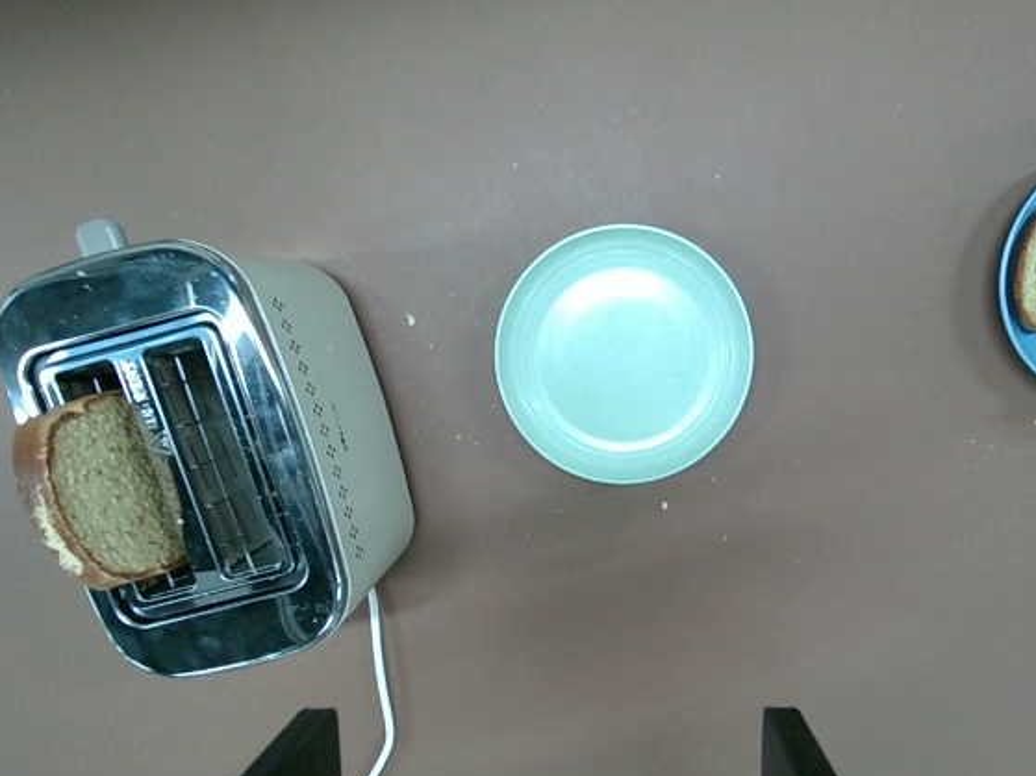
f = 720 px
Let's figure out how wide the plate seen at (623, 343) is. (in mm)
It's about 197 mm across.
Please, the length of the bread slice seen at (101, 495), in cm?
close to 10.1 cm
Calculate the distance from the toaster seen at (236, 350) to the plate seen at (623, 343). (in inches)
Close to 11.0 in.
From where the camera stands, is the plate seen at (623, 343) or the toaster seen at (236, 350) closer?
Should be the toaster.
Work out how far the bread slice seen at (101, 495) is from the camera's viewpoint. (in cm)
The camera is 38.4 cm from the bread slice seen at (101, 495).
